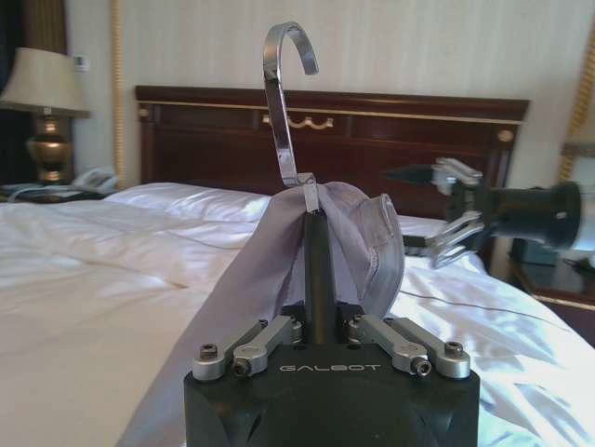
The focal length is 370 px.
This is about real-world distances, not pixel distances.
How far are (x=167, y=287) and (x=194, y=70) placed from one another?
1529 millimetres

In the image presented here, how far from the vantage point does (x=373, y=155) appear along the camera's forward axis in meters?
1.699

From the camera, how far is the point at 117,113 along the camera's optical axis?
221.0cm

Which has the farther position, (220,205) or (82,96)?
(82,96)

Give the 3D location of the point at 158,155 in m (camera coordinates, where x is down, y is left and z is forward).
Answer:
(-0.418, 0.812, 2.113)

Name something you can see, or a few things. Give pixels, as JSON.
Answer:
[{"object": "curved bright metal hook", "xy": [278, 99]}]

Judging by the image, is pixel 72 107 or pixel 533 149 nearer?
pixel 533 149

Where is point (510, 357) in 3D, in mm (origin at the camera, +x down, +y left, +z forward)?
(218, -359, 616)

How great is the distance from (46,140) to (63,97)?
27.7 cm

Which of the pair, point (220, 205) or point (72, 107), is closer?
point (220, 205)

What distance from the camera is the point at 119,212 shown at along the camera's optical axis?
4.453 feet

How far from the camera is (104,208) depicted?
1.395 metres

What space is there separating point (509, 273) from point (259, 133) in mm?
1300

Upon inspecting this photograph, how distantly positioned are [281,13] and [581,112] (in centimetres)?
137.2

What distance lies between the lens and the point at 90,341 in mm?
612

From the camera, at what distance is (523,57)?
147.0cm

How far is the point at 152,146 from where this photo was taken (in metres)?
2.110

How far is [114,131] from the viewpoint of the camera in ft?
7.377
